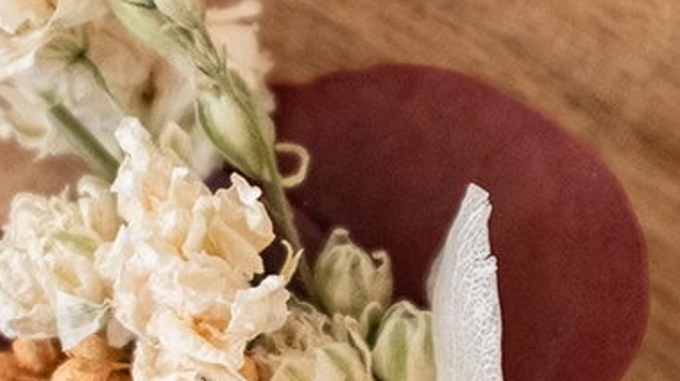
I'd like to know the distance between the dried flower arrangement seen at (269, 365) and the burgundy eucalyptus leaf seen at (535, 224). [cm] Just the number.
2.8
